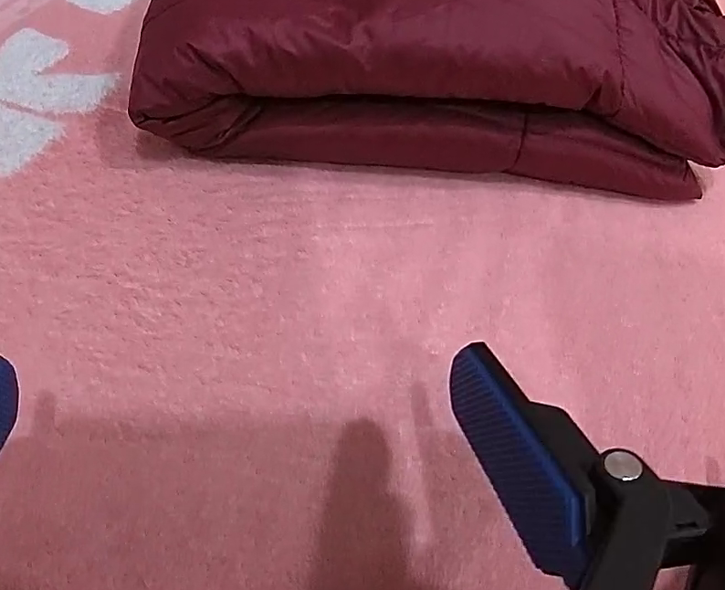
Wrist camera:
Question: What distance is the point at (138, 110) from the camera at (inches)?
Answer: Approximately 7.0 inches.

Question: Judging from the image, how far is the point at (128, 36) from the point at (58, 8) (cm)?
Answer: Approximately 6.7 centimetres.

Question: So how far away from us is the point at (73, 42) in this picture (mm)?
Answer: Approximately 242 millimetres.

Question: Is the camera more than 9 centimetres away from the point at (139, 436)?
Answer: Yep.

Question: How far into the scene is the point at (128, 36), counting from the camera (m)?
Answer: Approximately 0.250 metres.

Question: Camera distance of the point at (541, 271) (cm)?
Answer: Approximately 18.7 centimetres.

